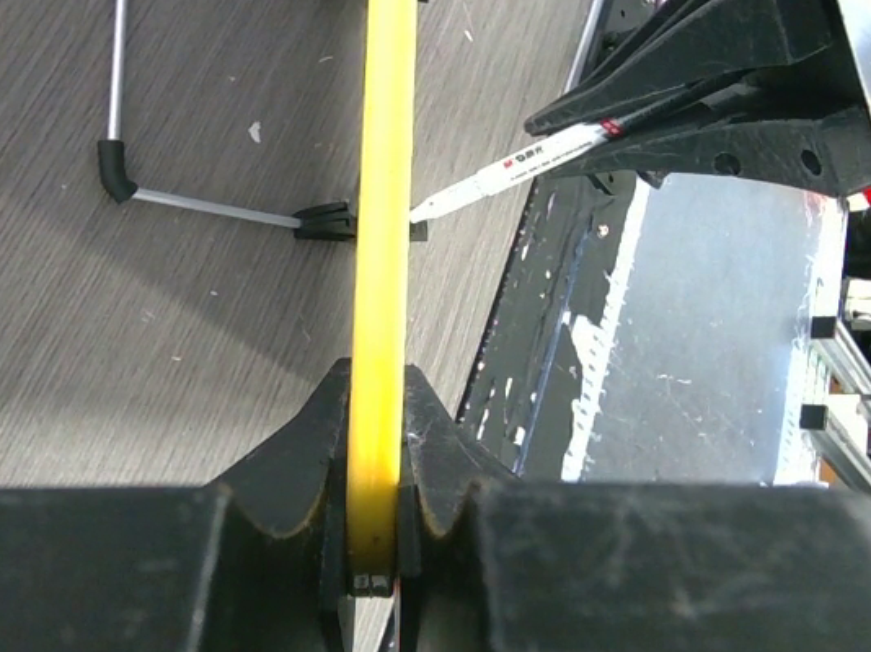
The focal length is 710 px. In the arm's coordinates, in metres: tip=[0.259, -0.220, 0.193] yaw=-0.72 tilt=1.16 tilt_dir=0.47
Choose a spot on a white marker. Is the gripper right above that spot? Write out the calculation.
White marker: at (579, 139)
Spot straight below the gripper: (91, 385)
Error right in the image ≈ 0.111 m
Error up in the image ≈ 0.086 m
Image right, in the arm's axes = (cos(yaw), sin(yaw)) = (cos(-0.72), sin(-0.72)) = (0.752, -0.659)
Image up, in the arm's axes = (-sin(yaw), cos(yaw)) = (0.659, 0.752)
Move = error right · image right + error up · image up = 0.111 · (0.752, -0.659) + 0.086 · (0.659, 0.752) = (0.140, -0.008) m
New position = tip + move = (0.259, -0.220) + (0.140, -0.008) = (0.399, -0.228) m
Distance to move = √(0.140² + (-0.008)²) = 0.140 m
Lined up (within 0.02 m)? 0.140 ≥ 0.02, so no
